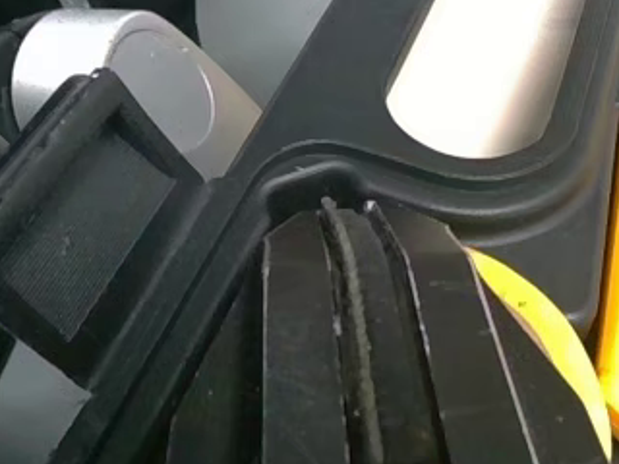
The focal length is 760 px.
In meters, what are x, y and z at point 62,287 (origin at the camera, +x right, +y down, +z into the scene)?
(-0.034, 0.007, 0.106)

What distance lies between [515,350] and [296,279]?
22 millimetres

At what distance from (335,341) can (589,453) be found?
0.02 meters

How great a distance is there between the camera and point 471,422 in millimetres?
63

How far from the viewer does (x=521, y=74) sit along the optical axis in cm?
13.6

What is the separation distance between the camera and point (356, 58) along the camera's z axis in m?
0.12

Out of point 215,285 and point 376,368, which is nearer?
point 376,368

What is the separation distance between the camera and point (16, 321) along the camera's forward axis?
102mm

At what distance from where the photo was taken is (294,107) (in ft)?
0.37

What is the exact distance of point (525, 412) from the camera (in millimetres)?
64

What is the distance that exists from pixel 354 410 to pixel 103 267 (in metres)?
0.06

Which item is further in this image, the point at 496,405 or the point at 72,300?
the point at 72,300

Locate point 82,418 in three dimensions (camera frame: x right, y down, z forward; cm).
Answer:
(-2.6, 2.1, 9.0)

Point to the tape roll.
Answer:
[548, 331]

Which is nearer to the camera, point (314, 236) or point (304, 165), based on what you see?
point (314, 236)

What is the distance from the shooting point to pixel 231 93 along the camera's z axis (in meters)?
0.35

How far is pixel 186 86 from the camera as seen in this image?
0.33 meters

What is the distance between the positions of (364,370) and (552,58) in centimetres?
9.2
